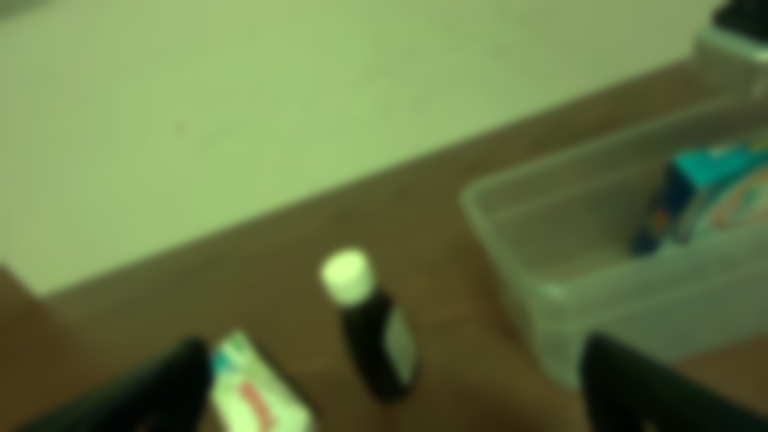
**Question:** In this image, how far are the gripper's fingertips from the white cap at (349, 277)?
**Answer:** About 0.140 meters.

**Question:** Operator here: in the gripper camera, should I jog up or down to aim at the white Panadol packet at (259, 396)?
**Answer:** Down.

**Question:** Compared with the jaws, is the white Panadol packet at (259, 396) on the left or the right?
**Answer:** Left.

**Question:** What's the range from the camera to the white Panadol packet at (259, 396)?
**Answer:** About 0.279 meters.

